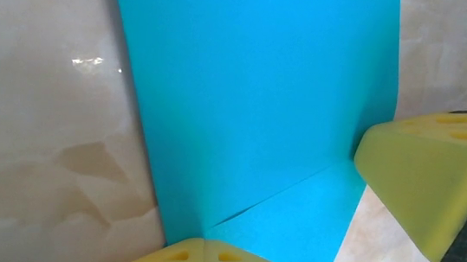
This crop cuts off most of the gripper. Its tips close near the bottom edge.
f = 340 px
- the blue paper near <262, 25> separation from fingertips: 64 mm
